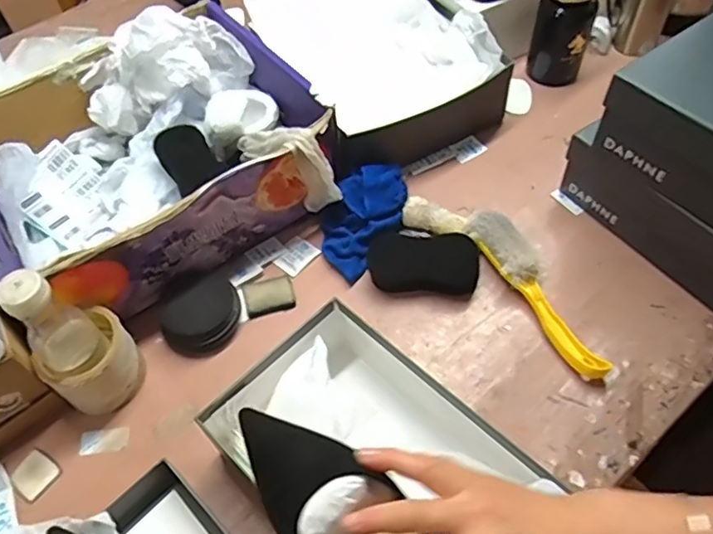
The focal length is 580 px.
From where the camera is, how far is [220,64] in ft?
2.584

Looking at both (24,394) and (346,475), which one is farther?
(24,394)

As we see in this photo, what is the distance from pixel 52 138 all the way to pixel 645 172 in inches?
28.75

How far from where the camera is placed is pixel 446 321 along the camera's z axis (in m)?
0.660

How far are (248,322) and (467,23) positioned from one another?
49.6 centimetres

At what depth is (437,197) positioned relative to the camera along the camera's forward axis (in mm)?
764

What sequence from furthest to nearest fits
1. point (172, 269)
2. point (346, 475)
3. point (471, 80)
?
point (471, 80), point (172, 269), point (346, 475)

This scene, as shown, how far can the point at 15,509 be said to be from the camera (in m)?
0.561

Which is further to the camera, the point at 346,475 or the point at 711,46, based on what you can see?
the point at 711,46

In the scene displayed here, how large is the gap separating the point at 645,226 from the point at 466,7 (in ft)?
1.262

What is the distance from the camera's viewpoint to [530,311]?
2.146 feet

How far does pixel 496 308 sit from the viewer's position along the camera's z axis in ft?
2.183

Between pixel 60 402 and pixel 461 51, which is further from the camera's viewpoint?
pixel 461 51

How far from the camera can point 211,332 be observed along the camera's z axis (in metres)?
0.637

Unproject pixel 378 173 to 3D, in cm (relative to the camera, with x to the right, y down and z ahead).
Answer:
(2.7, -11.4, 71.6)

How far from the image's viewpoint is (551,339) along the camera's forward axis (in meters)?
0.631

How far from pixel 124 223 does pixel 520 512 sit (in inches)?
20.03

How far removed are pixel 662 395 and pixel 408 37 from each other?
1.836 feet

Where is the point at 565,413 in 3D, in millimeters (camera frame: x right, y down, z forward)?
(208, 146, 589)

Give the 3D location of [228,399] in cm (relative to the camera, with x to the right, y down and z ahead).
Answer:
(-11.8, 12.2, 53.6)

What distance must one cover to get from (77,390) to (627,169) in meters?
0.610

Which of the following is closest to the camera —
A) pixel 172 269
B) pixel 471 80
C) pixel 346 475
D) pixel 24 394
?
pixel 346 475

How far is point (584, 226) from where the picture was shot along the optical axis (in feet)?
2.396
